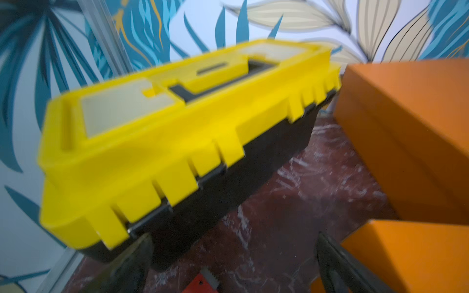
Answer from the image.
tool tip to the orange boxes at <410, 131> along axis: 137 millimeters
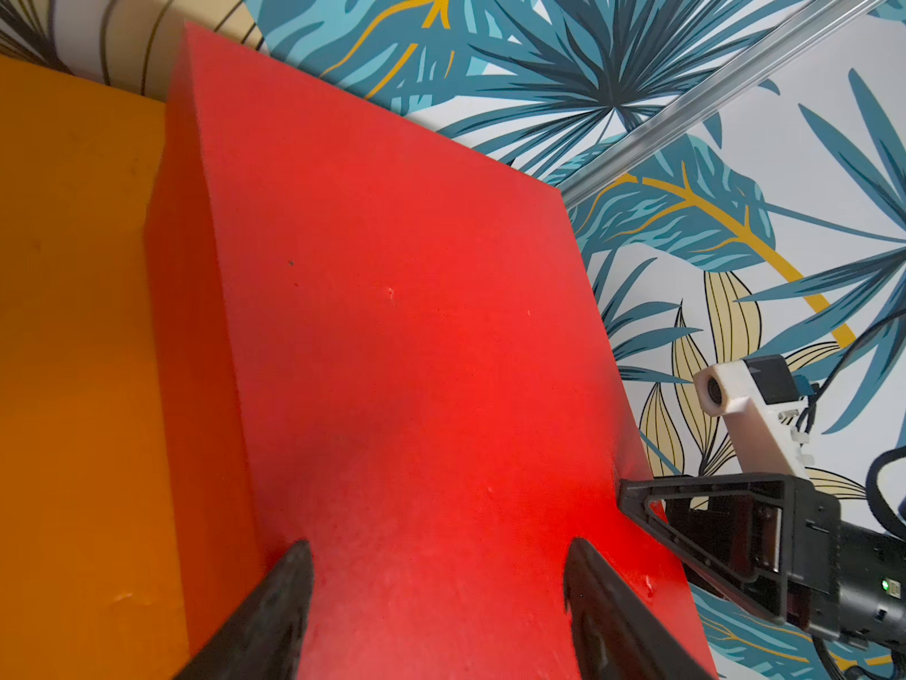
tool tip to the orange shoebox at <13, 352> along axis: 75 millimeters
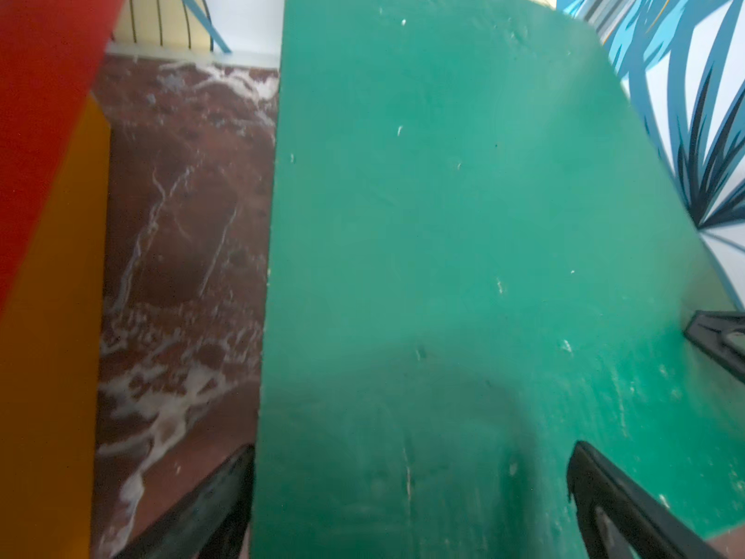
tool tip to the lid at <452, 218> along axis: 72 millimeters
